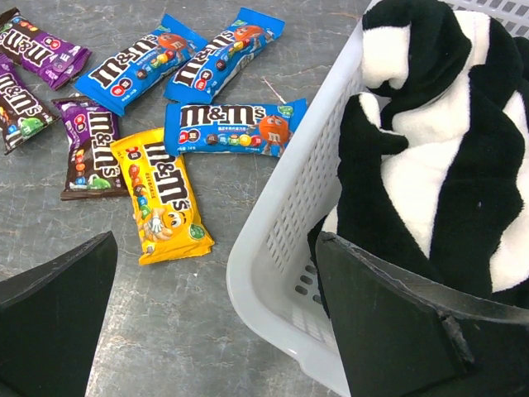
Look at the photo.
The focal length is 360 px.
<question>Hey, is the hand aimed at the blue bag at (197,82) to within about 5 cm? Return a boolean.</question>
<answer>false</answer>
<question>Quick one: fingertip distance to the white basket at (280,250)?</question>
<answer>about 11 cm</answer>
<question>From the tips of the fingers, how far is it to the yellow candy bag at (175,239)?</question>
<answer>about 15 cm</answer>
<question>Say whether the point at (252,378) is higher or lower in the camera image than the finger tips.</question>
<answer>lower</answer>
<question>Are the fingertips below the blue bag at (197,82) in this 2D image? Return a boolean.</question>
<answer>true</answer>
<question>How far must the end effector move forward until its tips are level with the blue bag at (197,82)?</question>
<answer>about 23 cm</answer>
